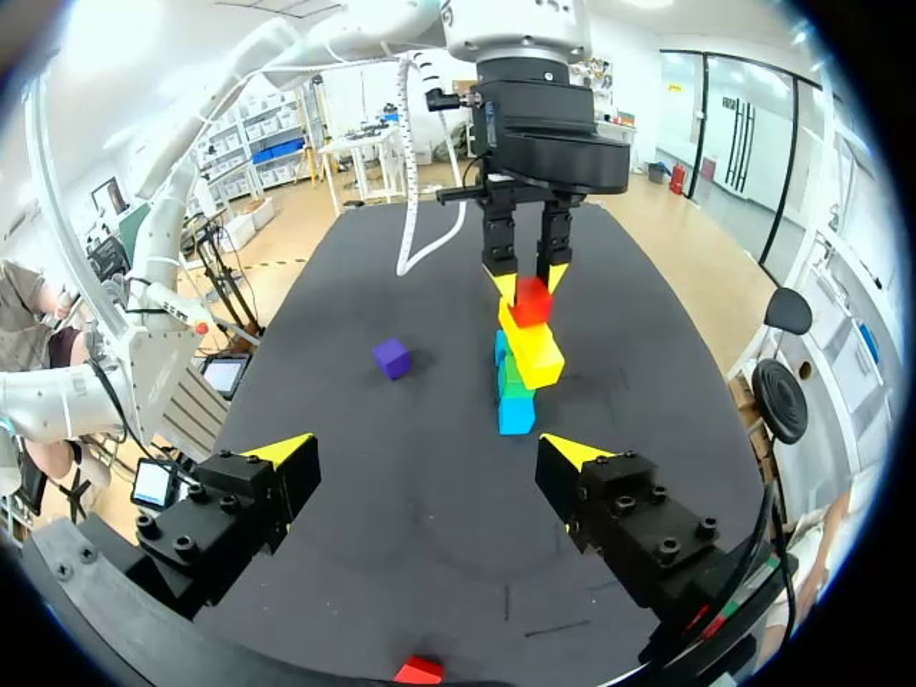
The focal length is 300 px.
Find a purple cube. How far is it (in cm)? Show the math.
Pixel: (392, 357)
Opposite edges: (385, 342), (402, 375)
Size in the image = √((402 - 385)² + (375 - 342)²) = 37 px
Physical size ≈ 4.2 cm
Depth = focal length × physical size / size in the image = 300 × 4.2 / 37 = 34.1 cm
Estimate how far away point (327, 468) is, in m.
0.270
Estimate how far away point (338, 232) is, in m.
0.626
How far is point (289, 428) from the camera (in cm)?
30.3
